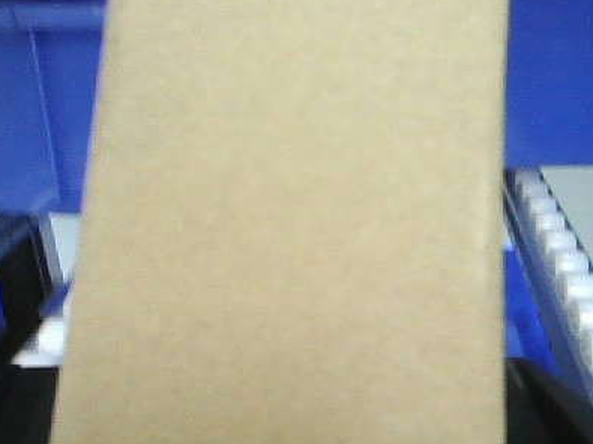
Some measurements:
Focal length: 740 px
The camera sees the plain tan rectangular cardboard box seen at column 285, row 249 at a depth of 8.0cm.
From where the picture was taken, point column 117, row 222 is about 8.2cm away.
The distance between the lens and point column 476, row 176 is 8.0cm.
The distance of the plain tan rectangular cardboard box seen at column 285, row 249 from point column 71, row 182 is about 52.2cm.
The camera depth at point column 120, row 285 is 8.1cm.
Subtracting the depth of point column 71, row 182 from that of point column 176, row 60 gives -48.8cm.
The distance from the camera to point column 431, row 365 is 7.7cm.
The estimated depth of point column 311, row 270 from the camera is 8.0cm.
